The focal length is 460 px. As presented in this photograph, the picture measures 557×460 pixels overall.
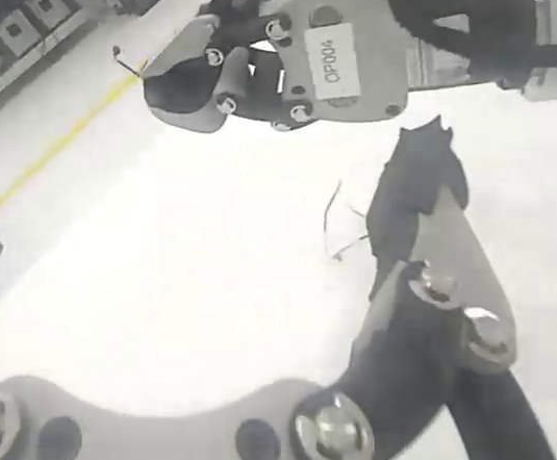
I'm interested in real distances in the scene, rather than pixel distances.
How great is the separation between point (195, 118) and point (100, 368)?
335 mm

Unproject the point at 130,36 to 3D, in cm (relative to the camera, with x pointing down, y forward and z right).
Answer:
(-122.0, 265.3, -93.1)

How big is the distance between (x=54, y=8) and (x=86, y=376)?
3.176m

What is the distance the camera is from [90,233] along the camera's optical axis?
58.1 centimetres

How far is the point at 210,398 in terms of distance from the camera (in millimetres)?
409

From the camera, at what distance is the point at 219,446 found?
0.067 metres

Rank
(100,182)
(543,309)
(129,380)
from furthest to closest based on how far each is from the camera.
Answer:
(100,182) → (129,380) → (543,309)

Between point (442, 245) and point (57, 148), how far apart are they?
7.844 ft

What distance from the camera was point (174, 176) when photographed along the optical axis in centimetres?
58.4

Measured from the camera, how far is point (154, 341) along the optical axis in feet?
1.492

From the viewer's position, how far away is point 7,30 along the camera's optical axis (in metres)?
2.649

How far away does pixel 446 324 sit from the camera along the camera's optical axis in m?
0.087

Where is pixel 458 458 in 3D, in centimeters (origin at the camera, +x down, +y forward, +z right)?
(12.2, 34.2, 9.3)

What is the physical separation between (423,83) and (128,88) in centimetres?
232.2

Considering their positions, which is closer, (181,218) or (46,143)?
(181,218)

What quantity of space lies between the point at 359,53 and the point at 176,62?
81mm

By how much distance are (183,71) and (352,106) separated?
7.7 cm

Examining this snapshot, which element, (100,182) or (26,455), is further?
(100,182)

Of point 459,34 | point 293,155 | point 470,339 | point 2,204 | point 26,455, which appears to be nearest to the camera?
point 26,455

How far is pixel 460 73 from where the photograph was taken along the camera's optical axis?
184 mm

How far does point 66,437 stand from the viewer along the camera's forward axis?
65mm

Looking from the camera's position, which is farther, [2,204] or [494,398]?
[2,204]

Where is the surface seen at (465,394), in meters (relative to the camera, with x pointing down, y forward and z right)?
(0.024, 0.092, 0.027)
